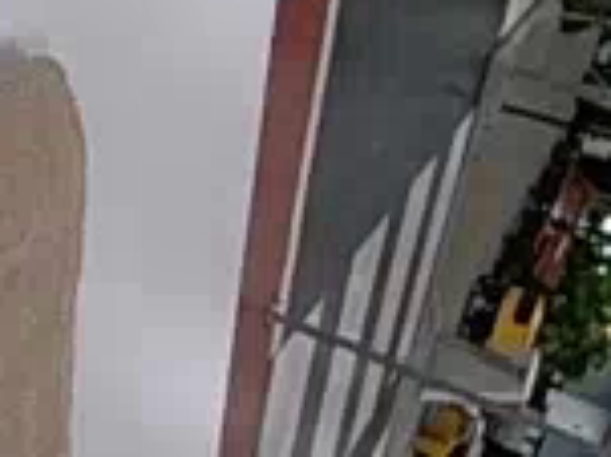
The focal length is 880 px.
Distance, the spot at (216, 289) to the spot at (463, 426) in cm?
roughly 877.7 centimeters
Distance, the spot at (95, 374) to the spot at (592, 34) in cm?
roughly 1061.9 centimeters
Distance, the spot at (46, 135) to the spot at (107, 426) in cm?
roughly 23.8 centimeters
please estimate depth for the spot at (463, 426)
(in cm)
roughly 899.9 centimeters
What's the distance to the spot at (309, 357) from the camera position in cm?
roughly 452.6 centimeters
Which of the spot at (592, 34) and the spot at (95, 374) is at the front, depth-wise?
the spot at (95, 374)
